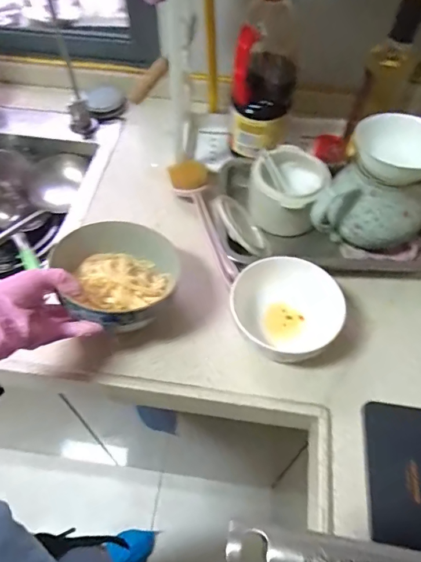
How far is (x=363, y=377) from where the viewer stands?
51.7 centimetres

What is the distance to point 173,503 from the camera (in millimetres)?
1171

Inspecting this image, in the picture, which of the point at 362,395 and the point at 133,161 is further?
the point at 133,161

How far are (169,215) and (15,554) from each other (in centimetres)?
49.4

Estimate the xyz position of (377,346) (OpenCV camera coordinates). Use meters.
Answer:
(0.210, 0.082, 0.533)

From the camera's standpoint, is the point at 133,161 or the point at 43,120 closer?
the point at 133,161

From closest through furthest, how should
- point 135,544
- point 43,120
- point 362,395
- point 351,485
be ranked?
point 351,485 → point 362,395 → point 43,120 → point 135,544

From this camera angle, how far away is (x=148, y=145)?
72.2 centimetres

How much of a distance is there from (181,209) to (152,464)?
33.69 inches

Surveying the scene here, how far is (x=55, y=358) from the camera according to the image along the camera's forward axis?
52.3 cm

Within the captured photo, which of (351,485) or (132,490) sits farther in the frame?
(132,490)

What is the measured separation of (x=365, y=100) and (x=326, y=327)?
0.34 metres

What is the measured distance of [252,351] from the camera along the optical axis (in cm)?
52.1

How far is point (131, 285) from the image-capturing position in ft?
1.66

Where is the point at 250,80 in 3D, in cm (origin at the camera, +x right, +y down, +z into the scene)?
(5.7, -28.6, 60.4)

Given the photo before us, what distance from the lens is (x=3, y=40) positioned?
2.807 ft

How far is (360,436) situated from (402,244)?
0.921 ft

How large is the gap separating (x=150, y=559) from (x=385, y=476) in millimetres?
867

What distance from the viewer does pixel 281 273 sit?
541 millimetres

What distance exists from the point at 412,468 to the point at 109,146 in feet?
2.22

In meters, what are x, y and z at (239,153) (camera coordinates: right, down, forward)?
(0.048, -0.210, 0.698)

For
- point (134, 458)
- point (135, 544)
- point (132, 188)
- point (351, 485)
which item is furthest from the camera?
point (134, 458)

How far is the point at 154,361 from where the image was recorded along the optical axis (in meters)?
0.52
